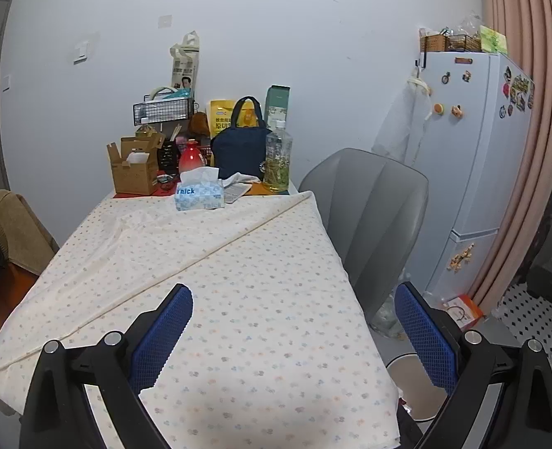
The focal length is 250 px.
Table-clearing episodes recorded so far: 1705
What depth does the camera see the bottle at (278,160) at? 80.5 centimeters from the camera.
How far back from the lens is the surface at (168,52)? Its depth is about 90.3 centimeters.
So which is further, the blue tissue box at (200,195) or the surface at (328,97)? The surface at (328,97) is further away.
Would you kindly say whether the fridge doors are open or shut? The fridge doors are shut.
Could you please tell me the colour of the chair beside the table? Grey
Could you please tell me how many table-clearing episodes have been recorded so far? 1705 episodes
Is it the dotted cloth at (230,280) or the carton at (133,171) that's closer to the camera? The dotted cloth is the nearer one.
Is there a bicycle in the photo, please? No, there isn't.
